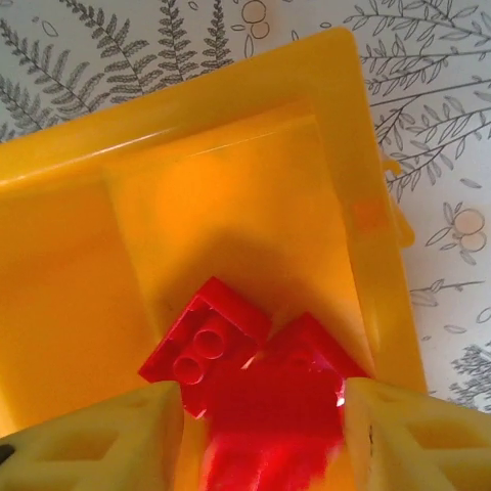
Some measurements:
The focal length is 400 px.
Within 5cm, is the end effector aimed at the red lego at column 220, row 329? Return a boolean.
True
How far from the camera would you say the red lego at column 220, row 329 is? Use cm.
Around 14.4cm.
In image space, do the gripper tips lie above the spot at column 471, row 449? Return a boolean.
True.
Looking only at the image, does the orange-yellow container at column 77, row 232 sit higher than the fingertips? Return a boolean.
True.
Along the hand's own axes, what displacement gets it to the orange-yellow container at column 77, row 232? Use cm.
Left 6.8cm, up 1.3cm and forward 6.8cm.
